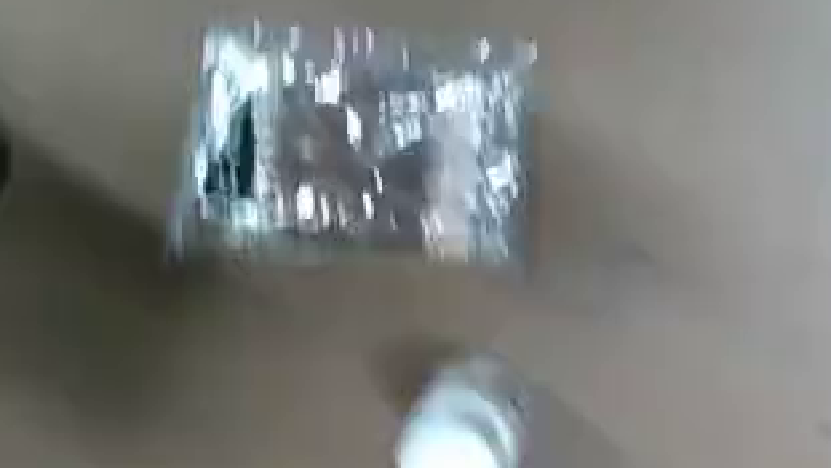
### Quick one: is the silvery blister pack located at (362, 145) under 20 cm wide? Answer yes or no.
Yes

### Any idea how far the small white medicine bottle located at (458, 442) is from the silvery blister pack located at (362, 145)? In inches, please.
Roughly 4.2 in

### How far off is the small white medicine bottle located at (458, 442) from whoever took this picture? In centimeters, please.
Roughly 30.4 cm

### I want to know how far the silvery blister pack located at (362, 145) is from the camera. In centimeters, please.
Roughly 34.1 cm

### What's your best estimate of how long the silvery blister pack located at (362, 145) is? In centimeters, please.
Roughly 11.7 cm

